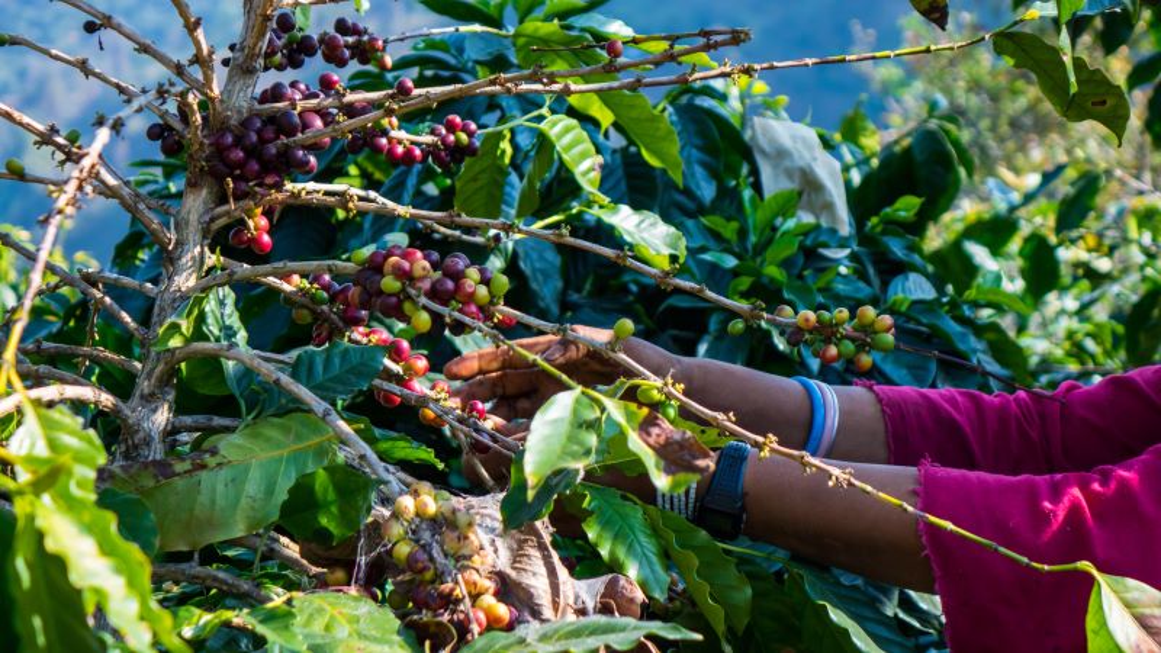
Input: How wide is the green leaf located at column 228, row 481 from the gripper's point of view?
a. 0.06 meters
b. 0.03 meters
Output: a
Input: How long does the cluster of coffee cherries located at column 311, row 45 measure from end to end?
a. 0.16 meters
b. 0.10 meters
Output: b
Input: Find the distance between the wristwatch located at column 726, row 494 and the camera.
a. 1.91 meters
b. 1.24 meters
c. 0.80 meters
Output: b
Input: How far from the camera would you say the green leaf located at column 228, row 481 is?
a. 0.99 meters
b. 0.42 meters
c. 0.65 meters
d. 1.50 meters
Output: a
